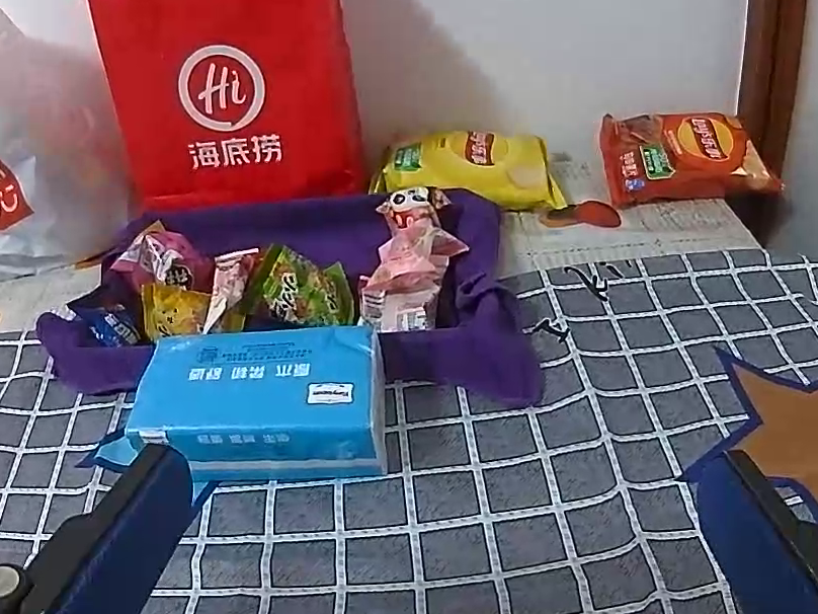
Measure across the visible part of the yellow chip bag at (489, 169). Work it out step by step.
Actual span ≈ 16.4 cm
Endpoints: (385, 161), (550, 174)
Span in pixels = √((550 - 385)² + (174 - 161)²) = 166 px
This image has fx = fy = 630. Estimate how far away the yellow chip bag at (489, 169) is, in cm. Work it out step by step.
Depth = focal length × actual span / span in pixels = 630 × 16.4 / 166 = 62.2 cm
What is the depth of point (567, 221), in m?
0.60
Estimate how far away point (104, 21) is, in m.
0.47
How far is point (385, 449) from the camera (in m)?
0.38
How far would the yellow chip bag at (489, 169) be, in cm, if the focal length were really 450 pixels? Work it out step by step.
Depth = focal length × actual span / span in pixels = 450 × 16.4 / 166 = 44.5 cm
